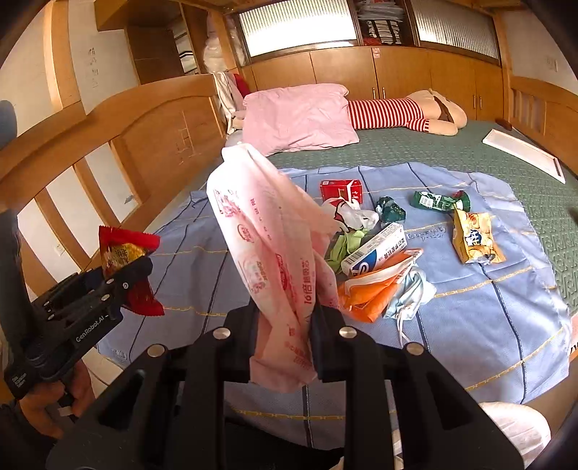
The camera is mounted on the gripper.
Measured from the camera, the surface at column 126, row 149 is 19.9 inches away.
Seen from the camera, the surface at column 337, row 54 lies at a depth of 39.3 inches.
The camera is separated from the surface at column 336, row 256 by 14.8 inches.
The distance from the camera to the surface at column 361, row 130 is 37.5 inches.
